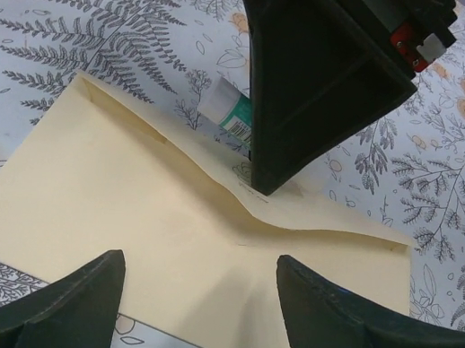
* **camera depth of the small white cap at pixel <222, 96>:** 6 inches
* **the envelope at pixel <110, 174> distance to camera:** 7 inches
